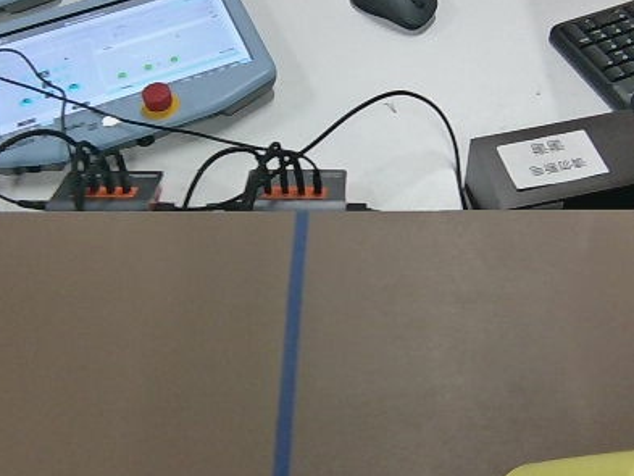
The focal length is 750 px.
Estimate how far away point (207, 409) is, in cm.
46.5
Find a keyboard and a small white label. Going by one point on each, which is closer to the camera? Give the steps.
Keyboard: pixel (610, 45), depth ~ 77.9 cm
Small white label: pixel (555, 158), depth ~ 62.1 cm
Compare the depths: 62.1 < 77.9
Answer: small white label
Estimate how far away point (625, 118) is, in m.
0.647
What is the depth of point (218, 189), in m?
0.699
